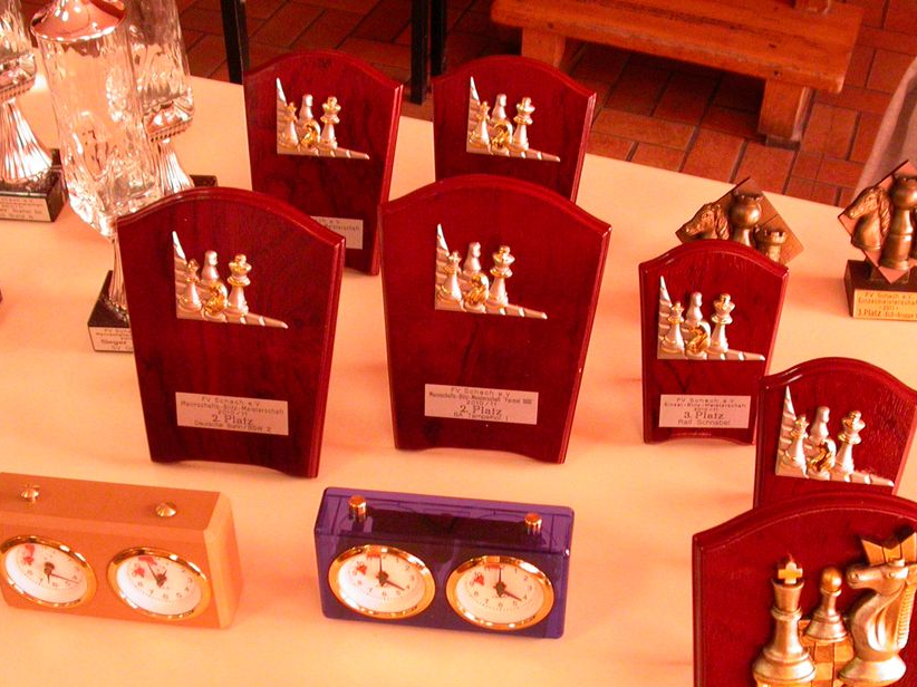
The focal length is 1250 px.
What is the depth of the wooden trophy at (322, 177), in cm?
126.8
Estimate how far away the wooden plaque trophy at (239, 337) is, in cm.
105.4
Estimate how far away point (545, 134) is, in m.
1.253
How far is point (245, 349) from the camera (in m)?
1.040
